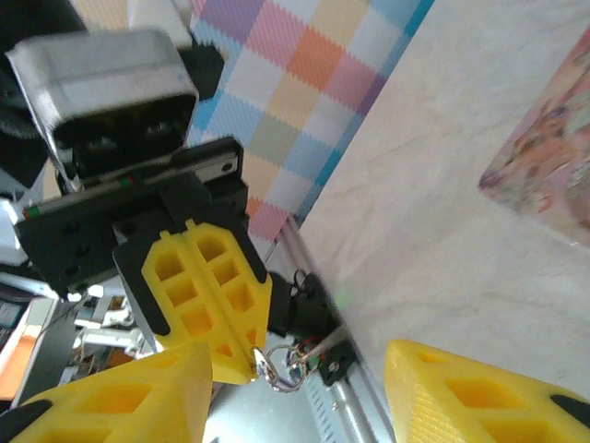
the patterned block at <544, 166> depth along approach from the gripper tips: 19 centimetres.
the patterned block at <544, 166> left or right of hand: Right.
